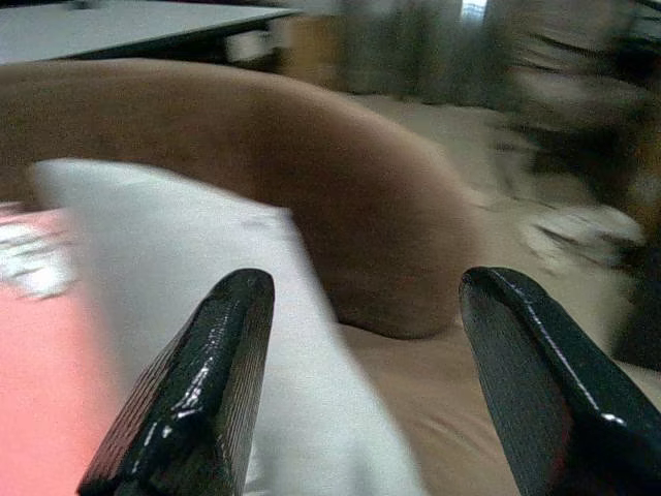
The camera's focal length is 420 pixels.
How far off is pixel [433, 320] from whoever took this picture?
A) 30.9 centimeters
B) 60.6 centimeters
B
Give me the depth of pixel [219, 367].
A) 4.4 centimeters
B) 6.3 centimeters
B
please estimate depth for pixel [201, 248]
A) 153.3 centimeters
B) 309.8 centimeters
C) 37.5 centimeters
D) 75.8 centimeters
C
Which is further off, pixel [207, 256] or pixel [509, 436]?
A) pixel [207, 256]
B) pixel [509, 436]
A
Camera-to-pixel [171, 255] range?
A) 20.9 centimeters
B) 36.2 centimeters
B
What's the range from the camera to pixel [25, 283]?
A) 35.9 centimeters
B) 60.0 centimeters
A
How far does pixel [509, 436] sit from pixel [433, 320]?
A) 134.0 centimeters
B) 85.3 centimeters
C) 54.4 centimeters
C
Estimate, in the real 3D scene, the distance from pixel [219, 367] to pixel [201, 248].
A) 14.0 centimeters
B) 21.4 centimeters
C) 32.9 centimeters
C
